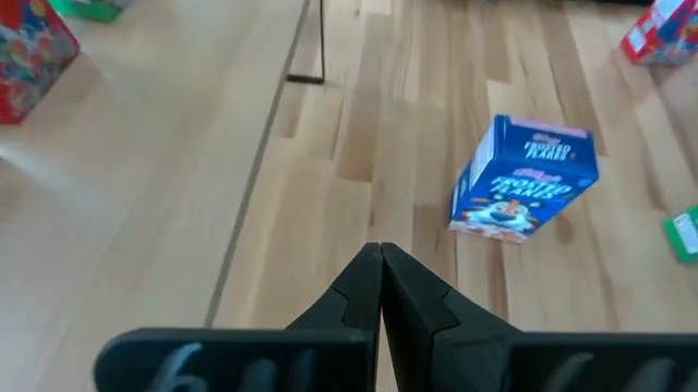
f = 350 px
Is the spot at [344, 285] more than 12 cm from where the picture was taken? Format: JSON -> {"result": false}
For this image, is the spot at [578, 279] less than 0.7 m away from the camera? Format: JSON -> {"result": true}
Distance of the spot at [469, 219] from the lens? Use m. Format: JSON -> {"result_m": 0.326}
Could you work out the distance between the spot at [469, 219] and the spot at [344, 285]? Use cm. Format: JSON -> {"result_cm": 27.5}
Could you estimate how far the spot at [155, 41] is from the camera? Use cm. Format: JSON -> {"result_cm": 24.9}
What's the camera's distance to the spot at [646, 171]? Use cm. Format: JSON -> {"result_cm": 39.3}
